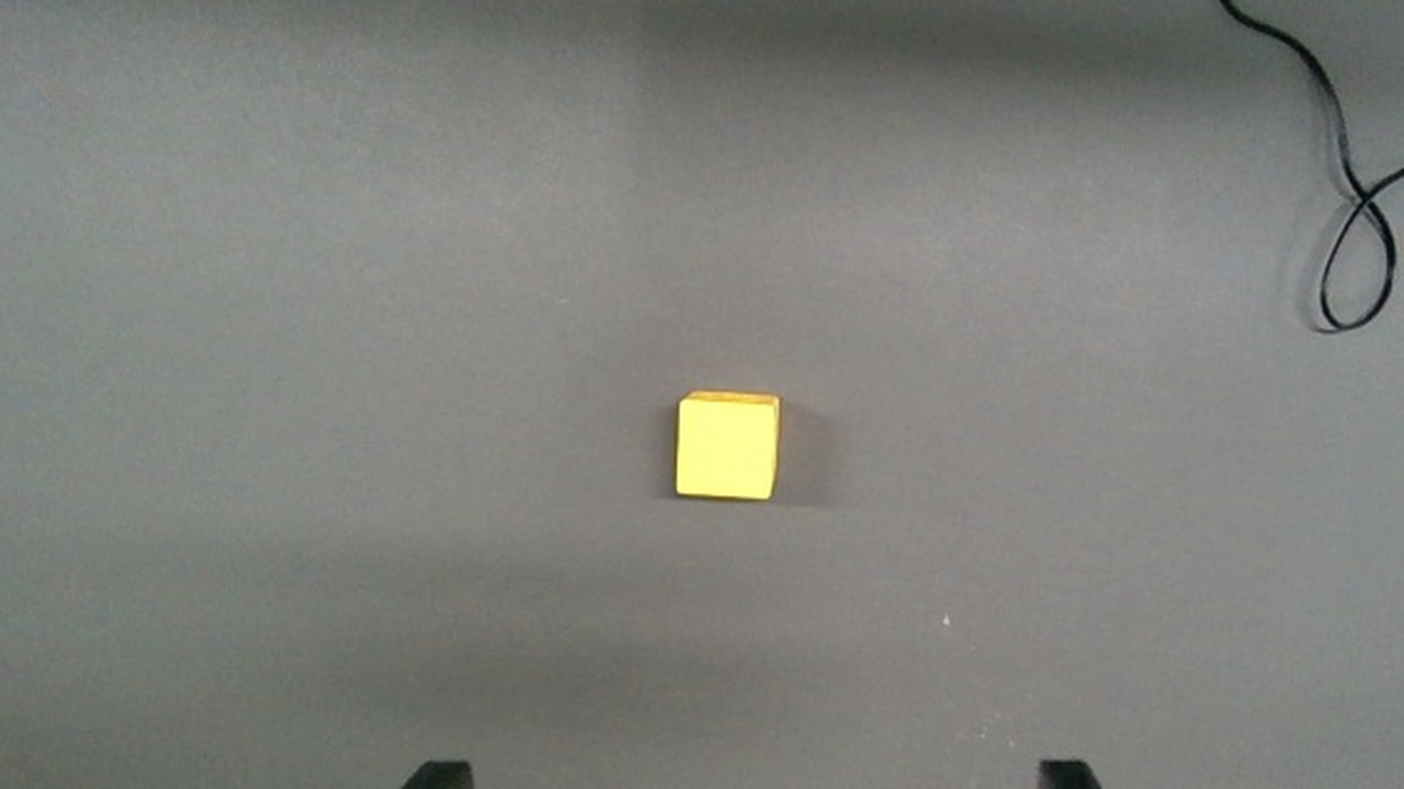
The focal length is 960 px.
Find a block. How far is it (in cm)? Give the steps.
Pixel: (725, 427)
Edges: (728, 393), (728, 497)
Apparent span = 497 - 393 = 104 px
Physical span ~ 5.5 cm
Distance = focal length * physical span / apparent span = 960 * 5.5 / 104 = 50.8 cm
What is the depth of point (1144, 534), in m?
0.554
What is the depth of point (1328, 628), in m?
0.562
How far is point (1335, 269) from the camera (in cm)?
53.1
